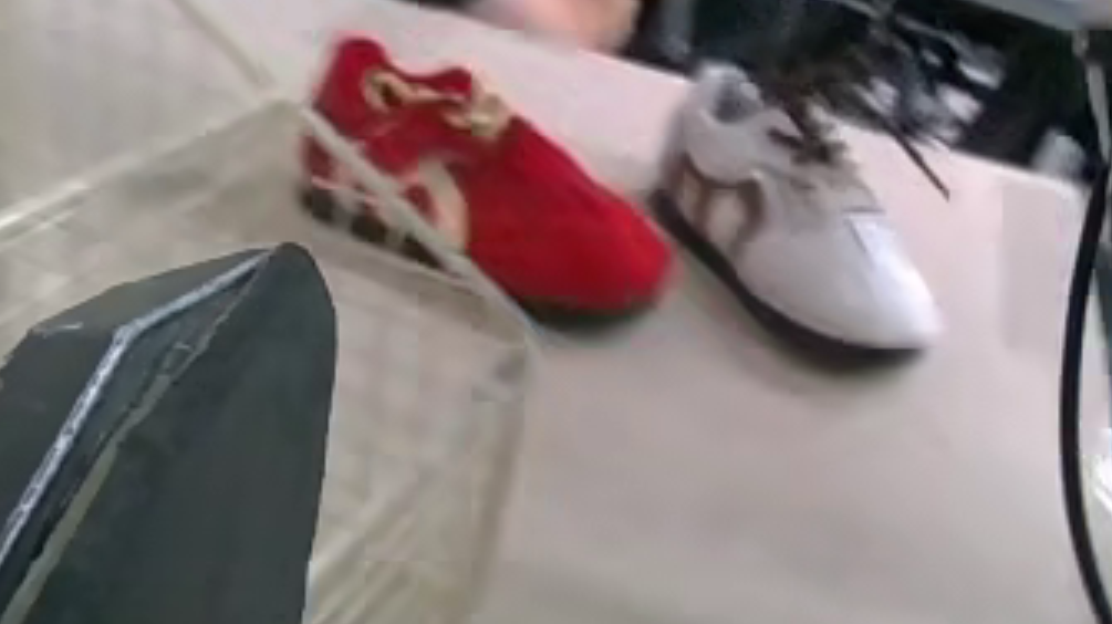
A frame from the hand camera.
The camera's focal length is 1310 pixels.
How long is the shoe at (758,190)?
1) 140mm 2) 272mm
1)
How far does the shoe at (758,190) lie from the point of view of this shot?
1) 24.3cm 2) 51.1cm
2)
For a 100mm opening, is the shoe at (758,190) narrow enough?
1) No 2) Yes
2)
